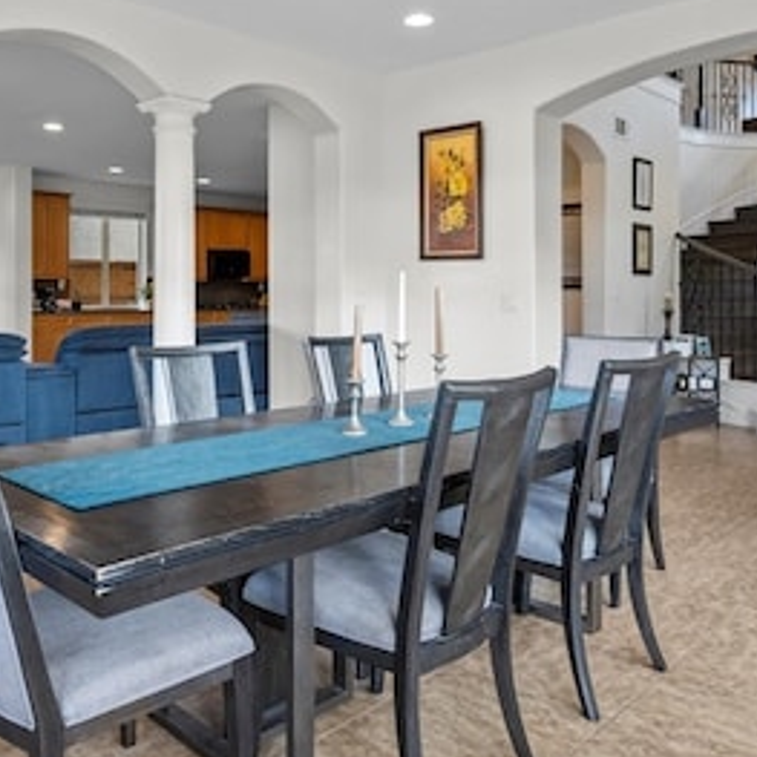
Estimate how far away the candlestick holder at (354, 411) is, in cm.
252.7
